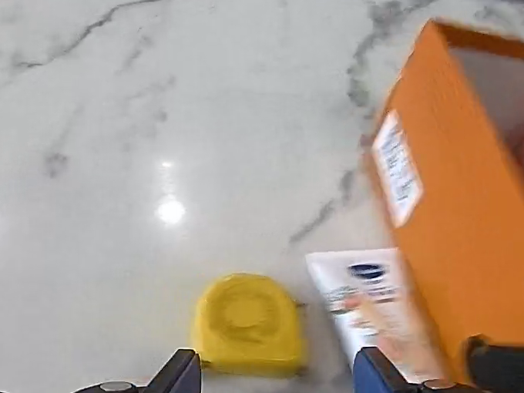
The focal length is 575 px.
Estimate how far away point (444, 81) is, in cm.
28.1
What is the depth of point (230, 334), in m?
0.26
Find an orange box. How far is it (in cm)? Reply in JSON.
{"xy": [464, 203], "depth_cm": 26.5}
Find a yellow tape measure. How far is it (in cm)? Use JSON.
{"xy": [247, 326], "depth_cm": 26.6}
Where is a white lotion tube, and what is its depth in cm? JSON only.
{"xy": [360, 295], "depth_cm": 30.7}
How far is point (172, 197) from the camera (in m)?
0.33
